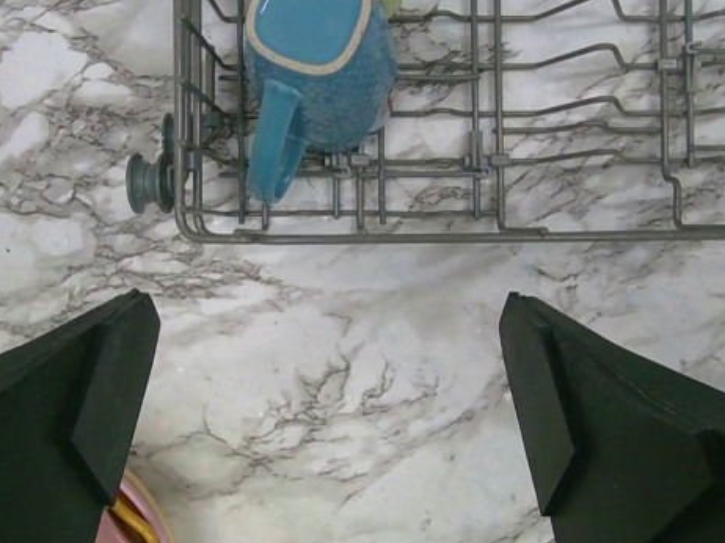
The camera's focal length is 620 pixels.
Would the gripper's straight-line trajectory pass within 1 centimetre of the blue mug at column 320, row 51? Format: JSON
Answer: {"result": false}
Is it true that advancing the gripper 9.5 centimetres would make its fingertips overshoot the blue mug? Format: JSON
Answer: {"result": false}
